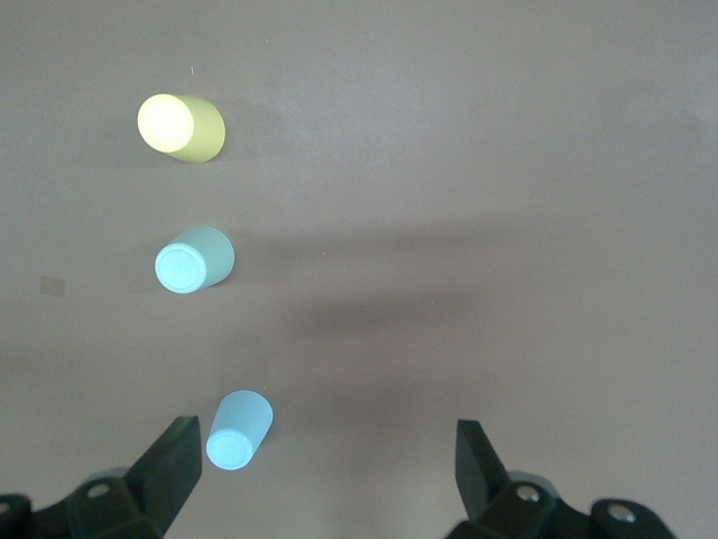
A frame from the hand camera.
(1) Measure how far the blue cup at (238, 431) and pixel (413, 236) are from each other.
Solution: It's about 32.2cm.
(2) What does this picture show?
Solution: It shows a robot gripper's view of three pastel-coloured cups spread out on the left side of a smooth grey surface.
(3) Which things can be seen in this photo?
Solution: A pale yellow cup, a light teal cup, a light blue cup and two black gripper fingers are in view above a plain grey surface.
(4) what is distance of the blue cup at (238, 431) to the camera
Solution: 52.4cm from the camera.
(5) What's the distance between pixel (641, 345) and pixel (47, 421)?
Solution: Just about 82.7cm.
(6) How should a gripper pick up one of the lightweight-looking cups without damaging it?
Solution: Close the jaws gently around its sides so the cup isn't crushed or knocked over.
